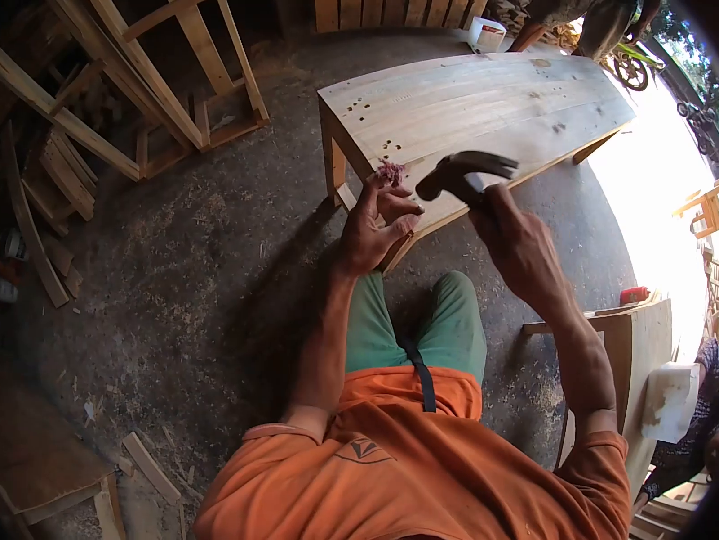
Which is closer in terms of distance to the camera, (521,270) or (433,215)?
(521,270)

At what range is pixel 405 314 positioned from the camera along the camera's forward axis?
0.799 meters

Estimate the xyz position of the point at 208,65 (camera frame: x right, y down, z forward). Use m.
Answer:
(-0.625, -0.876, 0.800)

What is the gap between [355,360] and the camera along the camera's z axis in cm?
49.9

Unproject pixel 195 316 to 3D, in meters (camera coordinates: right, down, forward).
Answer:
(-0.526, 0.151, 0.772)

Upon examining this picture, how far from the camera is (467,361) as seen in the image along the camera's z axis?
522 mm

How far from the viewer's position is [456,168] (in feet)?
0.811

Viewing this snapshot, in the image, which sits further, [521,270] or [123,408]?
[123,408]

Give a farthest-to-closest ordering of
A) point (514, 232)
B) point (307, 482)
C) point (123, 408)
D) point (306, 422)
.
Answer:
point (123, 408) → point (306, 422) → point (514, 232) → point (307, 482)

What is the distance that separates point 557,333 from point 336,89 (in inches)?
19.44

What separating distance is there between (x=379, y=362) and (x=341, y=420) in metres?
0.148

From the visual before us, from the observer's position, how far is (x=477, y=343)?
1.847 feet

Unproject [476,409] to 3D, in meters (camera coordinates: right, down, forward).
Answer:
(0.246, 0.287, 0.484)

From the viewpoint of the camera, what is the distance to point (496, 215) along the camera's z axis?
0.806ft

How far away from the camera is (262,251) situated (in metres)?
0.823

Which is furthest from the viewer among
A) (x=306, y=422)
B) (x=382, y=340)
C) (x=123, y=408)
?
(x=123, y=408)

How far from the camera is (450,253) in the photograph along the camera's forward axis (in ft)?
2.777

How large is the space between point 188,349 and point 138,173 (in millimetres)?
782

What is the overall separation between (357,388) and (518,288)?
1.091 feet

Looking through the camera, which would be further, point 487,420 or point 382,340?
point 487,420

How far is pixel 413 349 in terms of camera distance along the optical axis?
555 mm

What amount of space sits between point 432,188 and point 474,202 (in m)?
0.055

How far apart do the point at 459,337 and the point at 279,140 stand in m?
0.884
